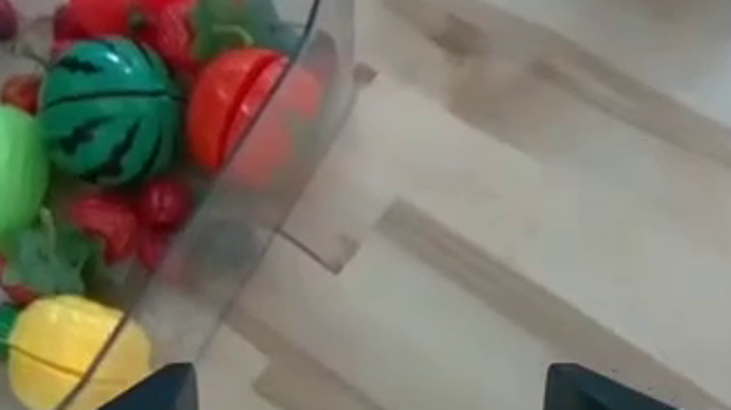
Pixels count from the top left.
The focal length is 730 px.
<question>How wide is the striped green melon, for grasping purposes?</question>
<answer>about 5.8 cm</answer>
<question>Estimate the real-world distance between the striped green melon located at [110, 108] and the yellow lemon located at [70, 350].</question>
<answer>about 9.5 cm</answer>
